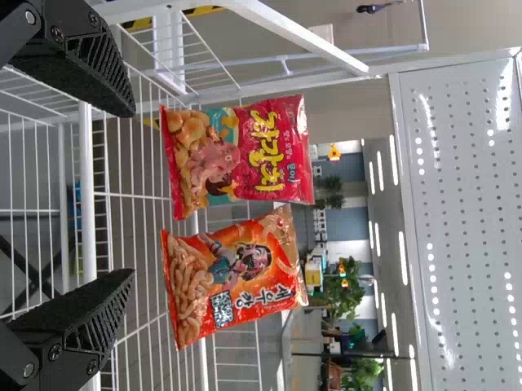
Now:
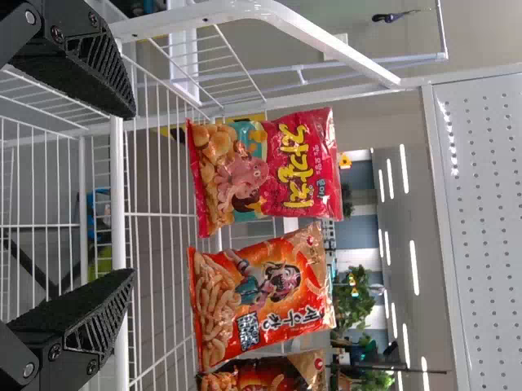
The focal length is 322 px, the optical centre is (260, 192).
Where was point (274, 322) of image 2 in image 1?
[247, 301]
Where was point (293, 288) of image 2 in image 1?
[264, 267]
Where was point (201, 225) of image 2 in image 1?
[176, 208]
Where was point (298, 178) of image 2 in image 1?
[269, 163]
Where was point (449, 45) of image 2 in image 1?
[432, 36]
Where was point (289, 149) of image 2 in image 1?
[260, 134]
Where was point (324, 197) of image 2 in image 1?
[294, 181]
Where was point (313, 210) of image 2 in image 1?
[284, 193]
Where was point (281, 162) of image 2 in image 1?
[252, 147]
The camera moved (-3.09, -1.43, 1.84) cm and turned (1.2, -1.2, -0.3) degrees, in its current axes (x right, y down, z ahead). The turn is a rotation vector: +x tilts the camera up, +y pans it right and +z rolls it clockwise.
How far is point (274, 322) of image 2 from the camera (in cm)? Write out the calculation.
Match in image 1: (247, 301)
Lens distortion: small
Corrected for the turn = (247, 301) rotated by (-1.2, 1.2, 0.3) degrees = (253, 308)
Parallax in x = 253 - 274 = -21 px
Pixels from centre = 253 - 260 = -7 px
Depth = (focal length * move right - pixels from centre * move ahead) / parallax = (322 * (-3.09) - (-7) * 1.84) / (-21) = (-994.98 - (-12.88)) / (-21) = -982.1 / (-21) = 46.8 cm
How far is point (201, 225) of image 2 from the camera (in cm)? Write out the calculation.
Match in image 1: (176, 208)
Lens distortion: small
Corrected for the turn = (176, 208) rotated by (-1.2, 1.2, 0.3) degrees = (183, 214)
Parallax in x = 183 - 201 = -18 px
Pixels from centre = 183 - 260 = -77 px
Depth = (focal length * move right - pixels from centre * move ahead) / parallax = (322 * (-3.09) - (-77) * 1.84) / (-18) = (-994.98 - (-141.68)) / (-18) = -853.3 / (-18) = 47.4 cm
